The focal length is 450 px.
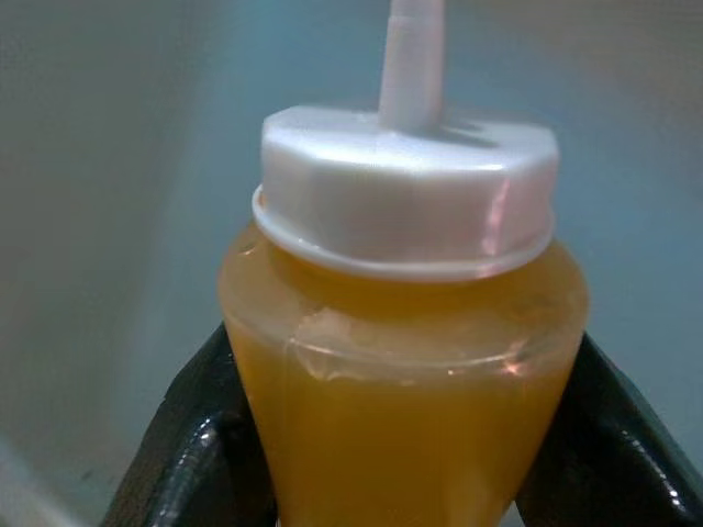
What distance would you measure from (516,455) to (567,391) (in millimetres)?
11

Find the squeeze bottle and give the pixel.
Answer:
(402, 328)

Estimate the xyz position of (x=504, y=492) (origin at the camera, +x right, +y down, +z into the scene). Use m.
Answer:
(0.022, 0.033, 0.062)

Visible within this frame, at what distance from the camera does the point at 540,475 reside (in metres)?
0.07

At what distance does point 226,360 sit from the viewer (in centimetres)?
6.5

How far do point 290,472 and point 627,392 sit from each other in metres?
0.05

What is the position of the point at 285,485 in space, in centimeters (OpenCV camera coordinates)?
(-0.9, 3.2, 6.2)

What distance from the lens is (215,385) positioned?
0.06 metres

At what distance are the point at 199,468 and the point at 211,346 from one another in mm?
18

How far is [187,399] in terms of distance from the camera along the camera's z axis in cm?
6.1

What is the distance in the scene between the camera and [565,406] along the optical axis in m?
0.06

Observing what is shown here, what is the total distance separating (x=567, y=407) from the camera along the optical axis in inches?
2.42

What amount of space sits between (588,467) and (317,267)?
0.04 m

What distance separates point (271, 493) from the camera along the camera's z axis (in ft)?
0.21

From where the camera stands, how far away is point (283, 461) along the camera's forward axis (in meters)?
0.06
